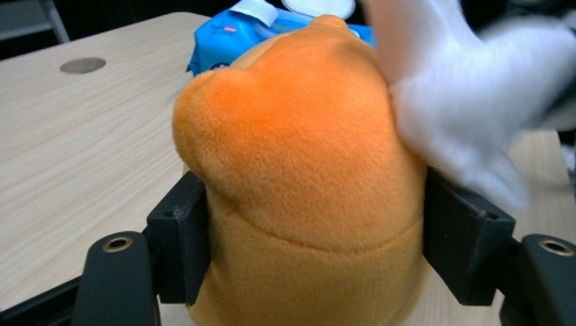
Relative to the camera, point x=368, y=186 sits at a depth of 6.7 cm.
Relative to the camera, point x=155, y=266 sits at a depth of 6.4 cm.
Relative to the camera, point x=563, y=181 sits at a depth of 24.8 cm.
